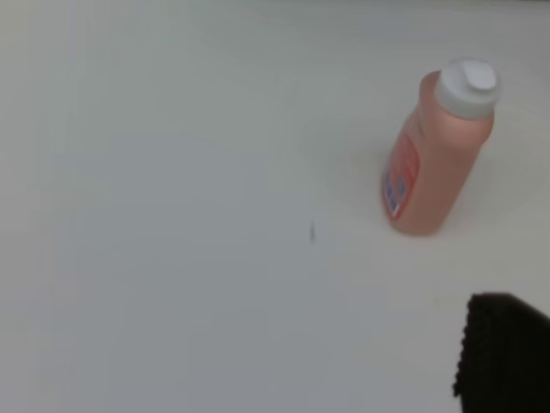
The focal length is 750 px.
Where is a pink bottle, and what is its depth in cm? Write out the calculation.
Pixel: (444, 134)
Edges: (401, 129), (474, 159)
Apparent size = sqrt((474 - 401)^2 + (159 - 129)^2) = 79 px
Actual size ≈ 3.9 cm
Depth = focal length * actual size / apparent size = 750 * 3.9 / 79 = 37.0 cm
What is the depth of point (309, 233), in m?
0.412
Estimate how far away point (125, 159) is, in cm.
44.1
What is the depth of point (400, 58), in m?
0.495
